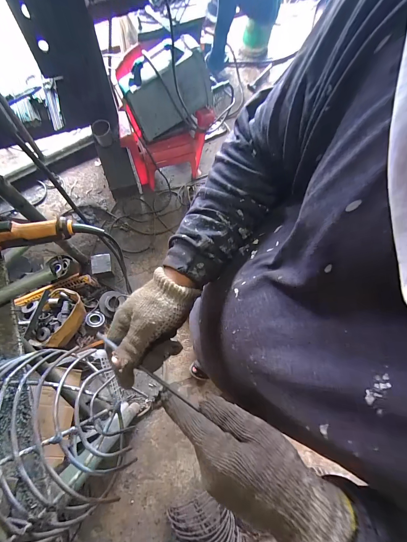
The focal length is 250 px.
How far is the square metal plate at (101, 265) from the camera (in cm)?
128.3
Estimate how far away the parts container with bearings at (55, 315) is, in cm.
112.4
